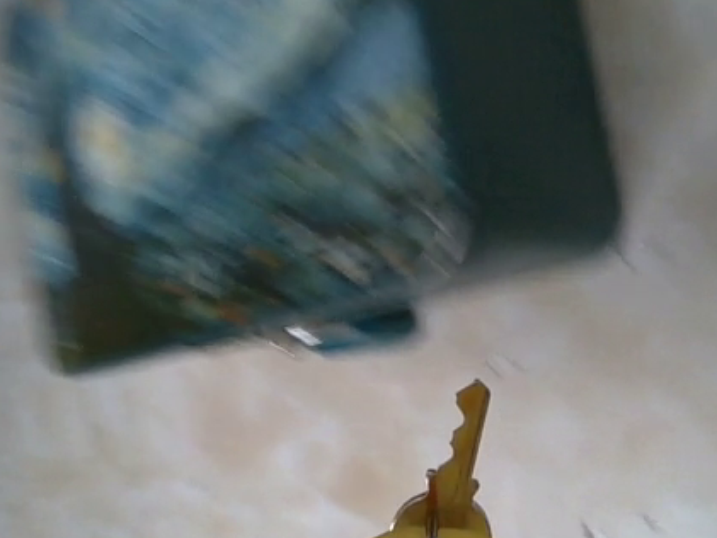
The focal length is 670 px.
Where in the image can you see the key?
(464, 445)

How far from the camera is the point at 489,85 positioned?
0.405 ft

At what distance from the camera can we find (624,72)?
16.3 centimetres

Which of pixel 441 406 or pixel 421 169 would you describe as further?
pixel 441 406

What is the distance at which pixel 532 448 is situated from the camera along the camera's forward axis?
18.5cm

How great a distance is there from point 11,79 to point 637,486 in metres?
0.227

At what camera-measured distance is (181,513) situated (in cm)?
31.8

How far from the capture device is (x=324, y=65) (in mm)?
130

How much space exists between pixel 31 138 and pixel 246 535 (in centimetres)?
17.3

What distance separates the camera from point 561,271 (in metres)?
0.177

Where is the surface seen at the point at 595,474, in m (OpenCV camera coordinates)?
(0.063, 0.055, 0.171)

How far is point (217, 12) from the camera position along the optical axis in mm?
152

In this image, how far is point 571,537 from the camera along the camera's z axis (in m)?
0.176

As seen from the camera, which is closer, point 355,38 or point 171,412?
point 355,38

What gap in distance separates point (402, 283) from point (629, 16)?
0.320 feet

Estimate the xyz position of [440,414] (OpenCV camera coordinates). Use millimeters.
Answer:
(26, 46, 208)

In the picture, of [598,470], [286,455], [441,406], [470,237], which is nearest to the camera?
[470,237]

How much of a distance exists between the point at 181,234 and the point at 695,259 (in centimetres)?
12.3
